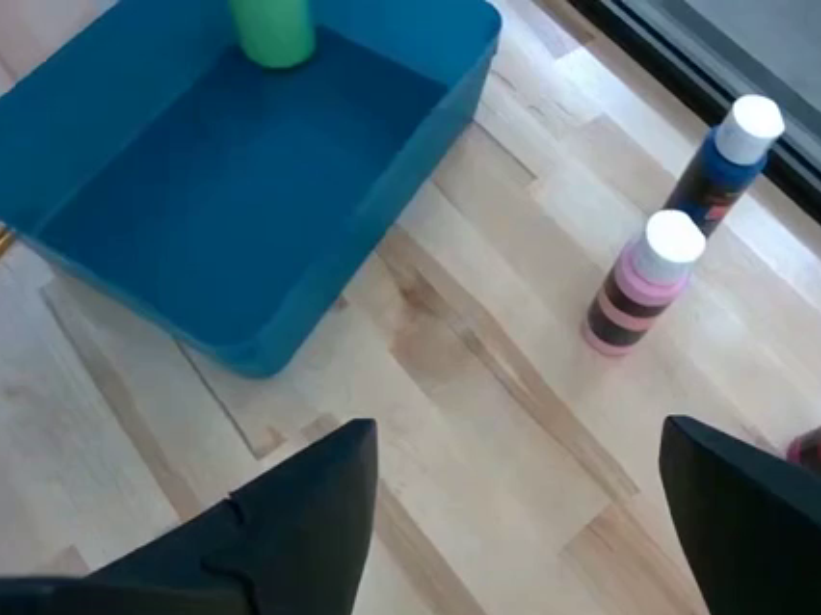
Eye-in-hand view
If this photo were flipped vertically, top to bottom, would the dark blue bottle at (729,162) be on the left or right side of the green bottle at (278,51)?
right

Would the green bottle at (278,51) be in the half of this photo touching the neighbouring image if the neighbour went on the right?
no

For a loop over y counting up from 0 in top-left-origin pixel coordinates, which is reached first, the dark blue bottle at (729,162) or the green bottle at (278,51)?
the green bottle

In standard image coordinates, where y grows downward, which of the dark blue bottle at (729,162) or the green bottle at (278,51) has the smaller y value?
the green bottle

